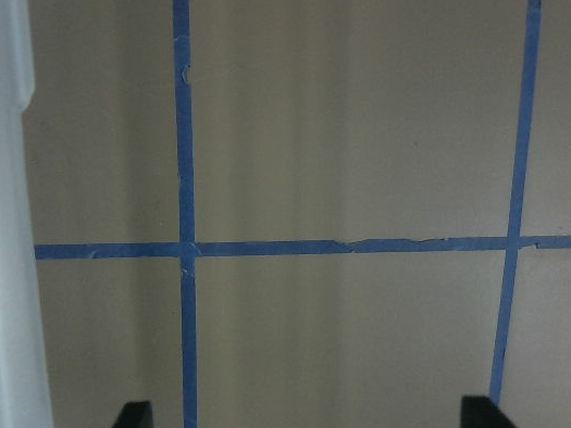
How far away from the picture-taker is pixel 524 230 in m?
0.381

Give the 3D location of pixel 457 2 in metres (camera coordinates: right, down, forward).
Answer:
(0.113, -0.139, 0.340)

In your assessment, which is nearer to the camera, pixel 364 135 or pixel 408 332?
pixel 364 135

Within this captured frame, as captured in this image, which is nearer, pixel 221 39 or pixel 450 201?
pixel 221 39

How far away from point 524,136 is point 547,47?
61 millimetres

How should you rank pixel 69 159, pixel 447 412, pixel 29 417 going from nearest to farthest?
pixel 29 417
pixel 69 159
pixel 447 412

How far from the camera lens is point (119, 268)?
0.336m

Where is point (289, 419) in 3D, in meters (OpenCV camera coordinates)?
(0.003, 0.156, 0.380)

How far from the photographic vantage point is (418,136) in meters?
0.353

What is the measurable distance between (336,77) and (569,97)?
170mm

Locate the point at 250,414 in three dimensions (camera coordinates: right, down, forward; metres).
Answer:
(-0.026, 0.150, 0.374)

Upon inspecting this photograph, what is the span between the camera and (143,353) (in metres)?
0.351

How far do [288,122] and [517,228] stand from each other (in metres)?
0.188

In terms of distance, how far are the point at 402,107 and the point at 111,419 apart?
301 mm

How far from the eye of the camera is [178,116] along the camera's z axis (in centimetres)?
32.4

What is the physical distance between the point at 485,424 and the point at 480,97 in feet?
0.902

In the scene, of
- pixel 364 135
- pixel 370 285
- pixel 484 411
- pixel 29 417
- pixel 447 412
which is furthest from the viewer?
pixel 447 412

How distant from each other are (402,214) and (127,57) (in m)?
0.211

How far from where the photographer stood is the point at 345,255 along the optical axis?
0.361 m

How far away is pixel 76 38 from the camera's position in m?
0.305

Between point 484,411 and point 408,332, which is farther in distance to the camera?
point 408,332

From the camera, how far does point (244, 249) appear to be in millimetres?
348

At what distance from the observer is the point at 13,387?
0.199 m
